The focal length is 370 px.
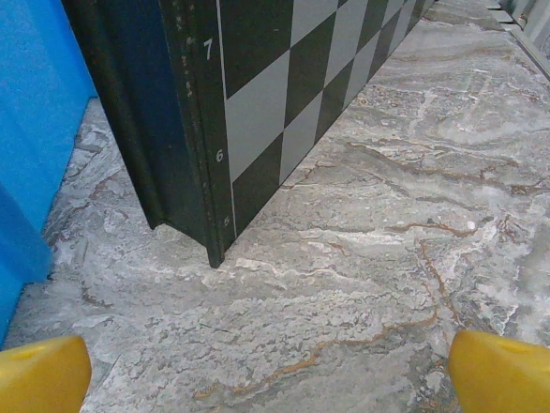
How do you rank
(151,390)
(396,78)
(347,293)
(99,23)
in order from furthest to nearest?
(396,78) → (347,293) → (151,390) → (99,23)

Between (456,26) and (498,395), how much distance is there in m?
0.339

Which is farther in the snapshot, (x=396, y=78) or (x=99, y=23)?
(x=396, y=78)

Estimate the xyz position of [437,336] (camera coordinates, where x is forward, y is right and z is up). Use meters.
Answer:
(0.155, 0.069, -0.055)

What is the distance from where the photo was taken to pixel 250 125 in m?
0.139

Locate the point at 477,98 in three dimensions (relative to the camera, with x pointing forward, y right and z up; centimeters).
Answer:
(26.3, 14.4, 7.7)

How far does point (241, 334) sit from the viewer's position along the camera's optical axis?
0.152 metres

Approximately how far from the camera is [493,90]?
0.269 metres

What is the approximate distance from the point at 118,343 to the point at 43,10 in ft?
0.534

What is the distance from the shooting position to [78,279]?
16.4 centimetres

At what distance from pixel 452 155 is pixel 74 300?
219 millimetres

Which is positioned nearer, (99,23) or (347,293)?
(99,23)

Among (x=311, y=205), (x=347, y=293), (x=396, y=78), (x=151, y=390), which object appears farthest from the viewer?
(x=396, y=78)

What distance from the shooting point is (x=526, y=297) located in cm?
16.8

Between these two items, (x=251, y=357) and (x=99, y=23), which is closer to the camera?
(x=99, y=23)

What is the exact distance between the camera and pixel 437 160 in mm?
221

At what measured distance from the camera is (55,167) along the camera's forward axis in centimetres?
19.3

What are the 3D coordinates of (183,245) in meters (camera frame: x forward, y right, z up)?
(0.177, -0.045, -0.019)

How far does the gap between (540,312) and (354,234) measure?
0.088 meters

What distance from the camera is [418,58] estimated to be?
0.292m

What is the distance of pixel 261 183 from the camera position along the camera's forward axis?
6.93 inches

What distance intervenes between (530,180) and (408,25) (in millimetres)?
161

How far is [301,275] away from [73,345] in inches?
4.09
